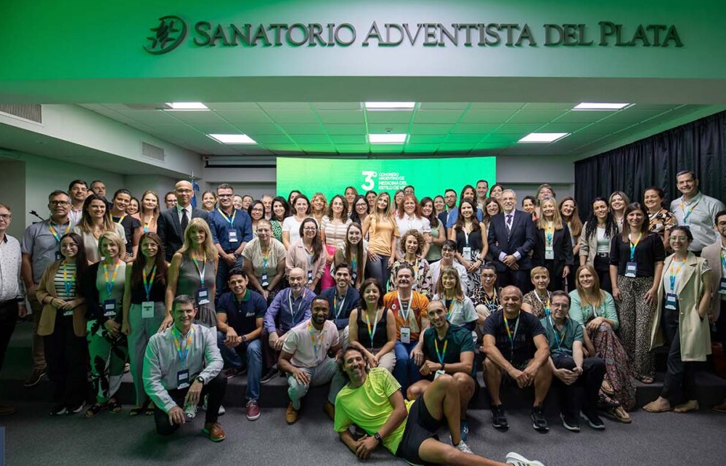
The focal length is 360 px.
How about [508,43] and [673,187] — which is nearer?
[508,43]

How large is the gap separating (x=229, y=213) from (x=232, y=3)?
229 cm

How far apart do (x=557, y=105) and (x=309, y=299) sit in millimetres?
4371

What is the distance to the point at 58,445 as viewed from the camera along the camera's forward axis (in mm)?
2738

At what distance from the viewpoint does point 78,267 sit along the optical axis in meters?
3.21

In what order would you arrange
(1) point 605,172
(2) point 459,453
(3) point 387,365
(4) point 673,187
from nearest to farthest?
(2) point 459,453, (3) point 387,365, (4) point 673,187, (1) point 605,172

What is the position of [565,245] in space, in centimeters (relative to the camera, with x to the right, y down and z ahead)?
(229, 14, 396)

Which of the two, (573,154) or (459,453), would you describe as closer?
(459,453)

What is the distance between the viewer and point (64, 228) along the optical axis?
11.7 ft

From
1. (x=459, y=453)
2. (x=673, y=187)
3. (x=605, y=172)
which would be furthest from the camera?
(x=605, y=172)

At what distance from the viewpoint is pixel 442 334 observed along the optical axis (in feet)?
9.56

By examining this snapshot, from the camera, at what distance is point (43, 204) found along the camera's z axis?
6368 millimetres

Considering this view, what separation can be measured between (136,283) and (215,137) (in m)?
4.86

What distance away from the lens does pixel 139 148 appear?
22.3ft

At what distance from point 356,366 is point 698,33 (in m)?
3.22

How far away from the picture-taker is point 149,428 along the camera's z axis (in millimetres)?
2942

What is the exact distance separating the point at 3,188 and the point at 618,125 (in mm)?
10094

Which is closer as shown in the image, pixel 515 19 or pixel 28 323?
pixel 515 19

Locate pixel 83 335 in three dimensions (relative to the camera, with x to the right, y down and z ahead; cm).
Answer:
(-232, 85, 316)

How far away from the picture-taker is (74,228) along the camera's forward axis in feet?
11.5

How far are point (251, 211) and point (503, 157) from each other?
623 centimetres

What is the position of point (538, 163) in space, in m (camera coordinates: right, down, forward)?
(4.20, -1.66, 8.40)

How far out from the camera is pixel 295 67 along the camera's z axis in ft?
8.00
